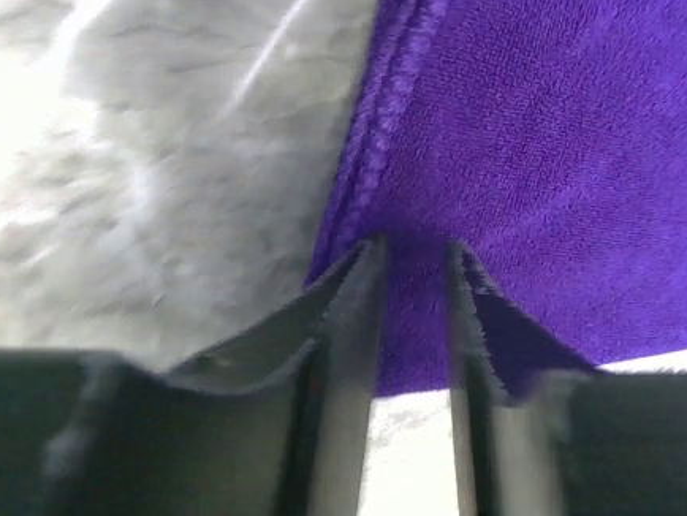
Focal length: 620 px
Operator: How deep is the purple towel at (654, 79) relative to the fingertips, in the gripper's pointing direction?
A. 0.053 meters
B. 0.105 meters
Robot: A
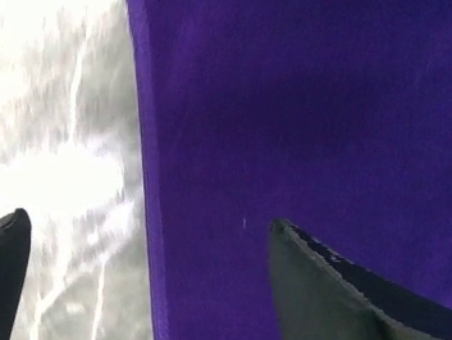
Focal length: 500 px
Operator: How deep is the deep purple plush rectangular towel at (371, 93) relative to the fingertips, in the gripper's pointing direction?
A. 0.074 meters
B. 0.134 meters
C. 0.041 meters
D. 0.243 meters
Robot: A
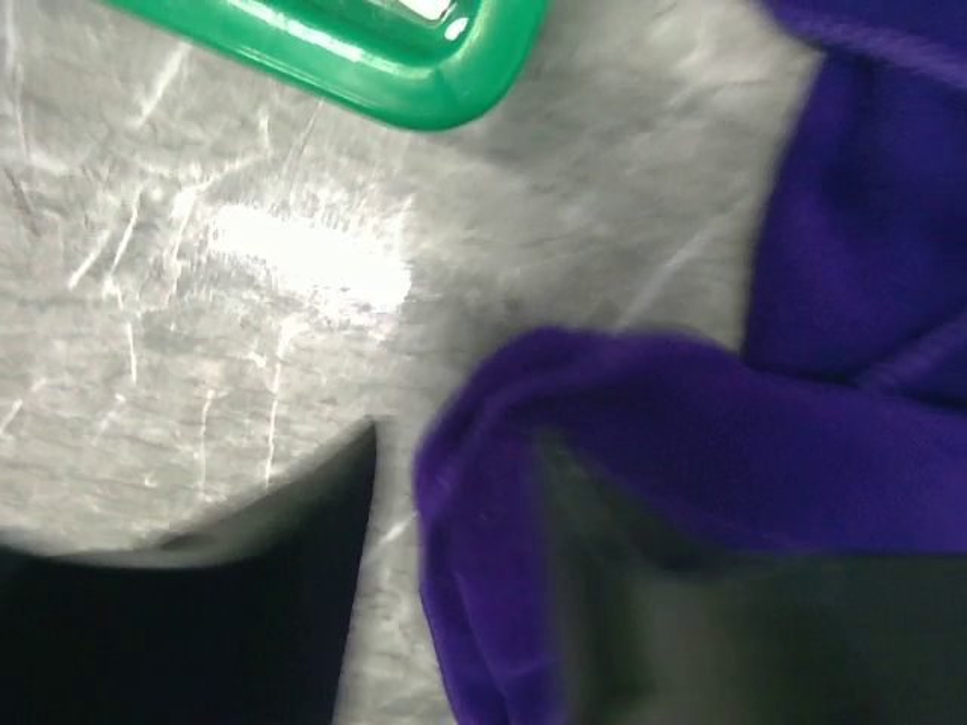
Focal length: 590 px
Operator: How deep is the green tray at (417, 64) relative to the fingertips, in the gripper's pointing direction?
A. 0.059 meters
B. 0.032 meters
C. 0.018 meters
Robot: C
